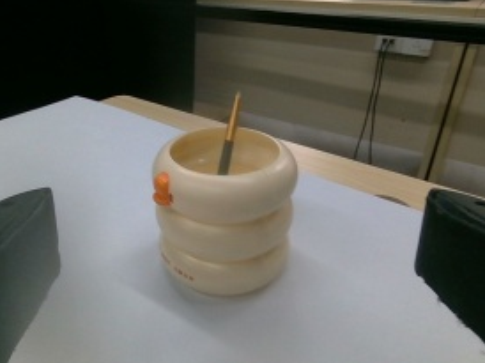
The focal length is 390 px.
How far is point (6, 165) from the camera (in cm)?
46.8
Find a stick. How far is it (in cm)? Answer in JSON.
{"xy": [229, 131], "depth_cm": 29.9}
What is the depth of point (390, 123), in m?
1.396
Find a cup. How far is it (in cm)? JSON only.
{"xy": [223, 209], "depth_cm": 23.8}
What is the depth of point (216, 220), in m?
0.244
